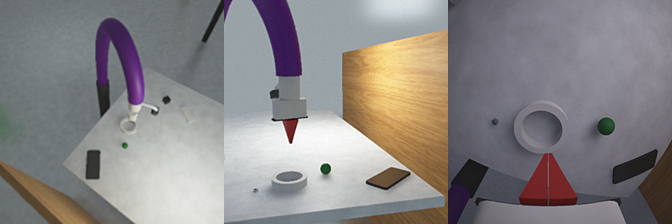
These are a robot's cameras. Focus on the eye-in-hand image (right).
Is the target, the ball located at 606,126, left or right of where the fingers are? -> Right
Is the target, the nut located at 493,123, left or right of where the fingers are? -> Left
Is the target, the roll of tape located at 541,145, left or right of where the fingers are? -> Left
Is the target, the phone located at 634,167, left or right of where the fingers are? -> Right
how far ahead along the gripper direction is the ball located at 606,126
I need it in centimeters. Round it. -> 8 centimeters
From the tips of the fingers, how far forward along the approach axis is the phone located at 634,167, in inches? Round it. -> 4 inches
